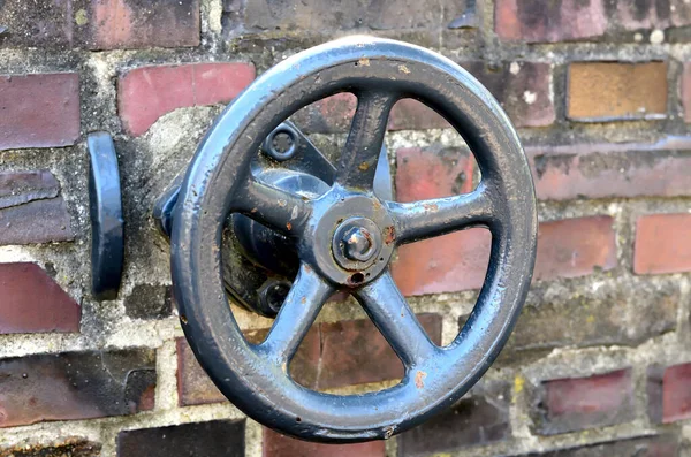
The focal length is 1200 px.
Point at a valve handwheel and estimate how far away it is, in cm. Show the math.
Position in the image: (351, 241)
Endpoints: (286, 431), (417, 47)
Size in the image = sqrt((417 - 286)^2 + (431 - 47)^2) = 406 px
Real size ≈ 30.6 cm
Depth = focal length * real size / size in the image = 1200 * 30.6 / 406 = 90.4 cm
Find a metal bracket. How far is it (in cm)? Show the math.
Position in the image: (105, 218)
Endpoints: (101, 131), (107, 298)
Size in the image = sqrt((107 - 101)^2 + (298 - 131)^2) = 167 px
Real size ≈ 14.6 cm
Depth = focal length * real size / size in the image = 1200 * 14.6 / 167 = 104.9 cm
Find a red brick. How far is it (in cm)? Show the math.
Position in the image: (314, 359)
Endpoints: (179, 380), (439, 339)
Size in the image = sqrt((439 - 179)^2 + (380 - 339)^2) = 263 px
Real size ≈ 25.5 cm
Depth = focal length * real size / size in the image = 1200 * 25.5 / 263 = 116.3 cm
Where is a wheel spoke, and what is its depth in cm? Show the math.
Position in the image: (441, 215)
Endpoints: (395, 223), (493, 205)
Size in the image = sqrt((493 - 395)^2 + (223 - 205)^2) = 100 px
Real size ≈ 7.8 cm
Depth = focal length * real size / size in the image = 1200 * 7.8 / 100 = 93.6 cm
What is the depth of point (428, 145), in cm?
116.5
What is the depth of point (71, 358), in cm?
108.2
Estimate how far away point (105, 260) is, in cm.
105.5
